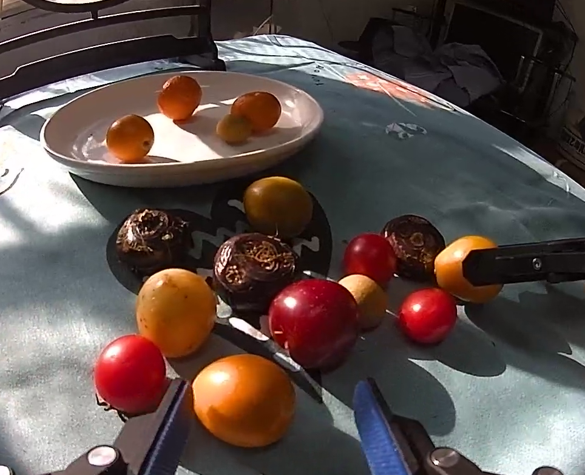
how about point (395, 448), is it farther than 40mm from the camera yep
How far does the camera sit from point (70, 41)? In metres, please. approximately 0.839m
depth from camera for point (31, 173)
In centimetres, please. approximately 26.8cm
